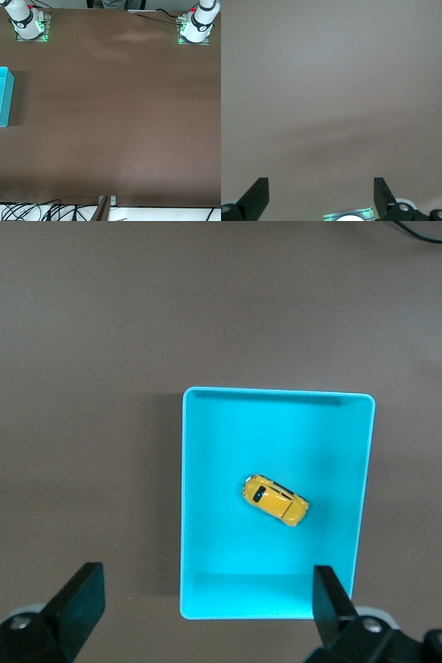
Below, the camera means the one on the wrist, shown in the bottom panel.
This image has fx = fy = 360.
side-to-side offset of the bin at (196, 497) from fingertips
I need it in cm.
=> Estimate: 4.6 cm left.
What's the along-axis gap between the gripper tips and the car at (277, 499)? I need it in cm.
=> 36.8 cm.
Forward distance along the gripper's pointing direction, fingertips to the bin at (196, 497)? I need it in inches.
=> 15.5 in or so.
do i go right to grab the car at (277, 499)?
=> yes
